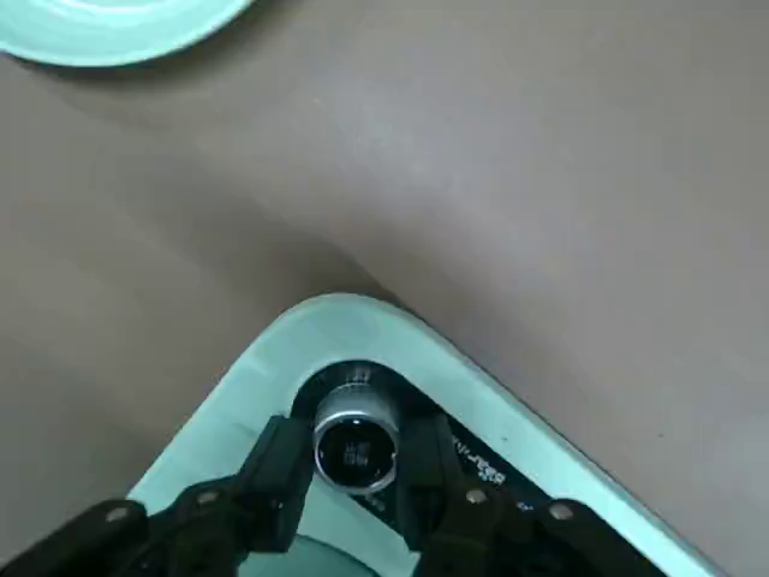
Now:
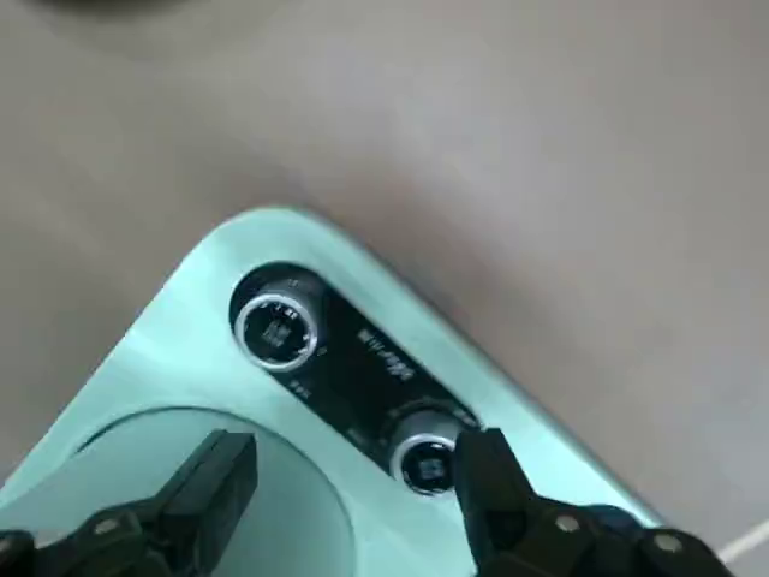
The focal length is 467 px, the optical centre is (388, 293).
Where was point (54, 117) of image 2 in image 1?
[72, 197]
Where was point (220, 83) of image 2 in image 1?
[258, 152]
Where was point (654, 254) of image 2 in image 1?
[740, 314]
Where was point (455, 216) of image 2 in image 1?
[523, 285]
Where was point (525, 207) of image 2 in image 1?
[599, 271]
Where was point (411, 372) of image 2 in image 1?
[502, 476]
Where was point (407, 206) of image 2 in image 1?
[470, 276]
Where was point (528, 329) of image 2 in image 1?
[606, 403]
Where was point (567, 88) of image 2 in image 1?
[641, 142]
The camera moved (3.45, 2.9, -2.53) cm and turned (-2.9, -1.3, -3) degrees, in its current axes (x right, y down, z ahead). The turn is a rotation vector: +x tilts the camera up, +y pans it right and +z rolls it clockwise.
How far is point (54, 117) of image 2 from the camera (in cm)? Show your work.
Match in image 1: (72, 197)
Lens distortion: small
Without the rotation = (72, 197) rotated by (2.9, 1.3, 3) degrees = (89, 158)
Shift in y = 158 - 117 = 41 px
Pixels from centre = 158 - 293 = -135 px
Depth = (focal length × move down - pixels from centre × move ahead) / shift = (467 × 2.9 - (-135) × (-2.53)) / 41 = (1354.3 - 341.55) / 41 = 1012.75 / 41 = 24.7 cm
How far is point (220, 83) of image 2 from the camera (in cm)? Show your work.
Match in image 1: (258, 152)
Lens distortion: small
Without the rotation = (258, 152) rotated by (2.9, 1.3, 3) degrees = (275, 120)
Shift in x = 275 - 220 = 55 px
Pixels from centre = 275 - 388 = -113 px
Depth = (focal length × move right - pixels from centre × move ahead) / shift = (467 × 3.45 - (-113) × (-2.53)) / 55 = (1611.15 - 285.89) / 55 = 1325.26 / 55 = 24.1 cm
